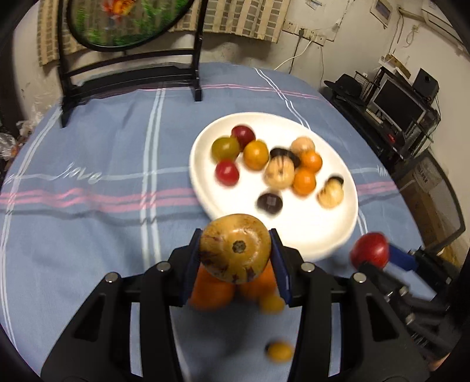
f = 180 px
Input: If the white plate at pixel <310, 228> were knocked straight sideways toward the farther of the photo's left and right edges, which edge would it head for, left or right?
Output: left
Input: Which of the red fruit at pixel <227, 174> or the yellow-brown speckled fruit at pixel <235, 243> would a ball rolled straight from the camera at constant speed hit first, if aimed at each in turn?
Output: the yellow-brown speckled fruit
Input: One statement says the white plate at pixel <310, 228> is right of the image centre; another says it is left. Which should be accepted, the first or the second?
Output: the first
